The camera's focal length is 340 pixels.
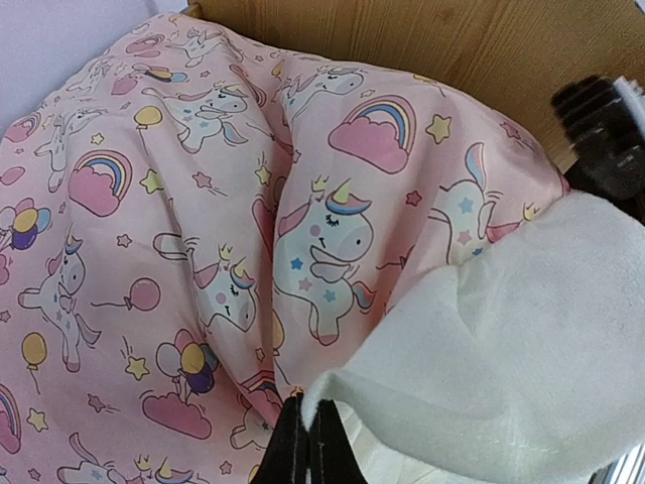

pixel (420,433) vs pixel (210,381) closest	pixel (420,433)
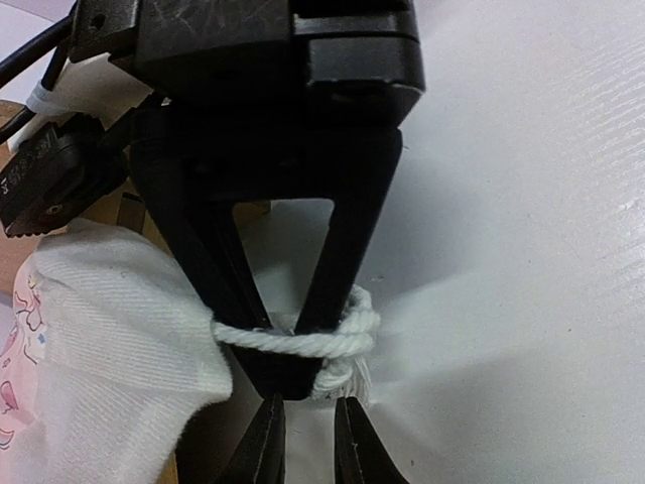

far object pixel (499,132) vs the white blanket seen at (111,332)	pixel (499,132)
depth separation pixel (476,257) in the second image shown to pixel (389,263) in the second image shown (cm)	2.5
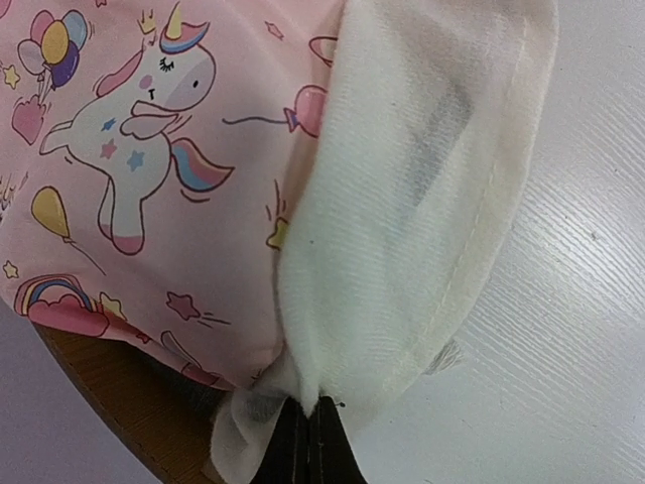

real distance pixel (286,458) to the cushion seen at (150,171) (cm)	9.9
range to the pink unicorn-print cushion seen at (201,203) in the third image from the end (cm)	14.1
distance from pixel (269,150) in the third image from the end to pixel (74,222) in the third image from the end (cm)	10.0
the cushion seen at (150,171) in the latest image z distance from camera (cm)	11.1
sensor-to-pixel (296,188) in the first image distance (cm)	12.7
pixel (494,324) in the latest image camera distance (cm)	16.6
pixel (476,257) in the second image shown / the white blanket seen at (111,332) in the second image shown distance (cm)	11.2
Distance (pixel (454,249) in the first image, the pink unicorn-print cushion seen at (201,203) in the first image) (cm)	10.2
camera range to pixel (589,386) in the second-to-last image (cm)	6.5
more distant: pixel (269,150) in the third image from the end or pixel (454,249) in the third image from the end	pixel (269,150) in the third image from the end
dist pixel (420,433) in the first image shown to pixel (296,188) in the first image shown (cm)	9.3
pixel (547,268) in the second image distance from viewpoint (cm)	8.3
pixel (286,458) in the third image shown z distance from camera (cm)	6.4
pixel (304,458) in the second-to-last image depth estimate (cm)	12.9
